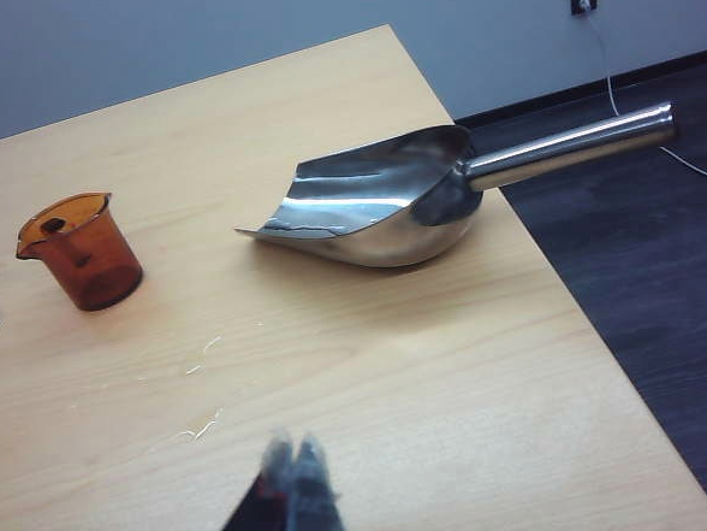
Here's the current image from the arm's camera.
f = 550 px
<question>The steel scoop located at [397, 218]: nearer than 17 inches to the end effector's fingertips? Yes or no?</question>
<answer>yes</answer>
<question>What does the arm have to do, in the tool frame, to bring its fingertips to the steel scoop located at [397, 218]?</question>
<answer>1.2 inches right, 2.3 inches down and 7.4 inches forward</answer>
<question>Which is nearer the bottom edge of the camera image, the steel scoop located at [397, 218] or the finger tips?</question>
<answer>the finger tips</answer>
